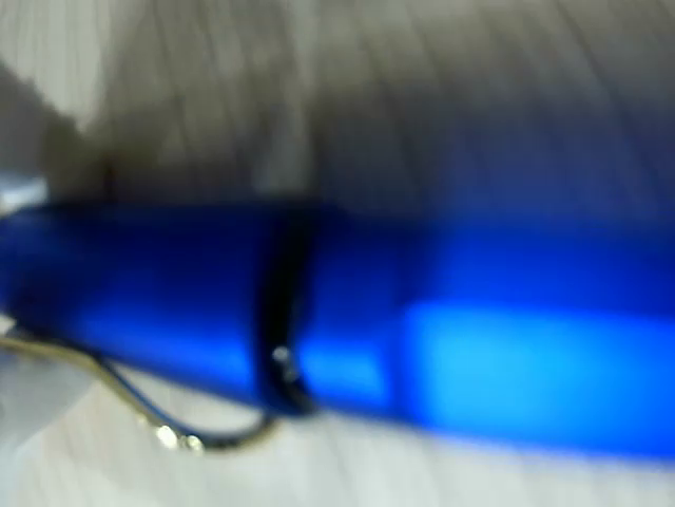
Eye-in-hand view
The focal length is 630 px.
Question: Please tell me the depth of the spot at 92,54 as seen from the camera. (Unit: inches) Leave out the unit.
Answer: 2.3

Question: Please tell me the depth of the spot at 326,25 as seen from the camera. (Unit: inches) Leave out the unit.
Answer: 1.6

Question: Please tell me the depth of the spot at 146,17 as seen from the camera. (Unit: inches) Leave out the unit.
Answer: 2.1

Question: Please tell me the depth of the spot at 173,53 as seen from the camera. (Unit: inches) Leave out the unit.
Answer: 2.0

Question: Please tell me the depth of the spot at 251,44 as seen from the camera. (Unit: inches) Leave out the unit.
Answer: 1.8

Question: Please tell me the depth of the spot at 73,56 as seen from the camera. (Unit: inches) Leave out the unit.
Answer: 2.4

